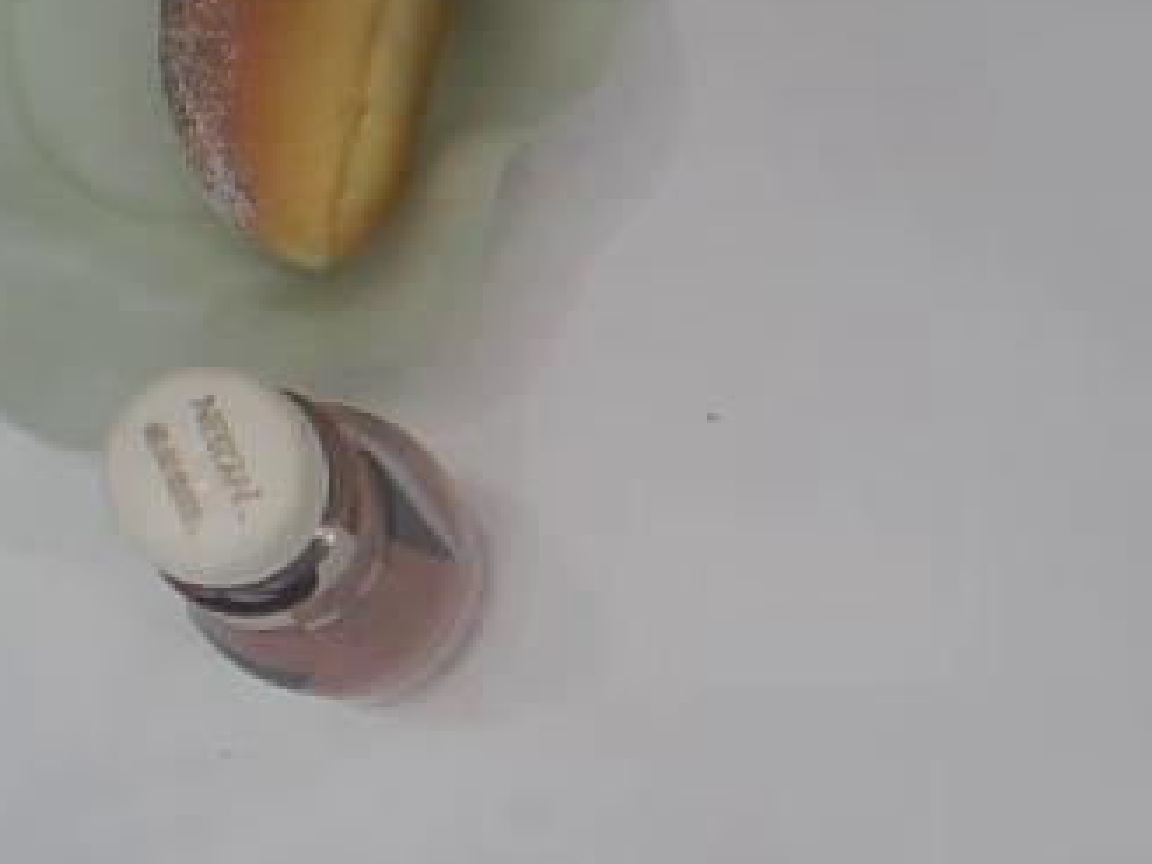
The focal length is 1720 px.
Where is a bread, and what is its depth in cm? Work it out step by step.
Pixel: (313, 43)
Edge pixels: (161, 9), (429, 76)
Size in the image = √((429 - 161)² + (76 - 9)²) = 276 px
Real size ≈ 5.9 cm
Distance from the camera = focal length · real size / size in the image = 1720 · 5.9 / 276 = 36.8 cm
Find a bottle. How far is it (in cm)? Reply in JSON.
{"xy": [281, 533], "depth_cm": 25.2}
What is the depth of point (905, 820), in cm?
39.8
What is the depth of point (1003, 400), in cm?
40.1
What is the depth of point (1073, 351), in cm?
40.1
